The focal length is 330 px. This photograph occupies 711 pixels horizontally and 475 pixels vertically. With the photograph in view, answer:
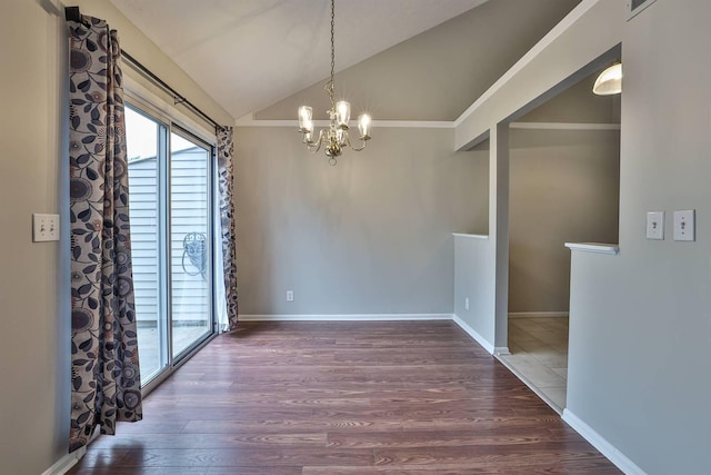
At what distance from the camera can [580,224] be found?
4266 millimetres

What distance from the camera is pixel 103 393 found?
175cm

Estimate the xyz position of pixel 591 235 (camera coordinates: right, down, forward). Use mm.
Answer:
(3061, -29, 4266)

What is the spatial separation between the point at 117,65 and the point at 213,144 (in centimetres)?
176

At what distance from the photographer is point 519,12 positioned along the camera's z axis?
3438mm

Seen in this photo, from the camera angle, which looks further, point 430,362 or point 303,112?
point 430,362

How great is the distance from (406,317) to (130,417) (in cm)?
302

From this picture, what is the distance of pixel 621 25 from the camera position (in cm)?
164

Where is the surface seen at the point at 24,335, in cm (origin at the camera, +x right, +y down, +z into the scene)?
(-145, 43, 145)

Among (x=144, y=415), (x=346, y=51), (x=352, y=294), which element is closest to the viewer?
(x=144, y=415)

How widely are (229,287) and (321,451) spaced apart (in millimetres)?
2313

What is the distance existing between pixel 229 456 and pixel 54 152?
176 centimetres

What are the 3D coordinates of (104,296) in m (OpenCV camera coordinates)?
(-1.33, 0.31, 1.74)

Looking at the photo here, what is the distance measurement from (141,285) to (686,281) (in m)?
3.14

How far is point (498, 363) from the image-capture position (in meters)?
2.91

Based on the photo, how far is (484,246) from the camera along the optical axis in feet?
10.9

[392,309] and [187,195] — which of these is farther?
[392,309]

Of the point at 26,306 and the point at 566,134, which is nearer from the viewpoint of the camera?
the point at 26,306

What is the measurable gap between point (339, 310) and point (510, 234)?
2430 mm

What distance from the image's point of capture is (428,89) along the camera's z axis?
4.04 metres

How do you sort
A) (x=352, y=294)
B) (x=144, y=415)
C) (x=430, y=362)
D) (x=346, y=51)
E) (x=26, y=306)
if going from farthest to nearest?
(x=352, y=294), (x=346, y=51), (x=430, y=362), (x=144, y=415), (x=26, y=306)

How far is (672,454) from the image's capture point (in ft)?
4.56

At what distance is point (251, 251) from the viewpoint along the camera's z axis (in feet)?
13.5
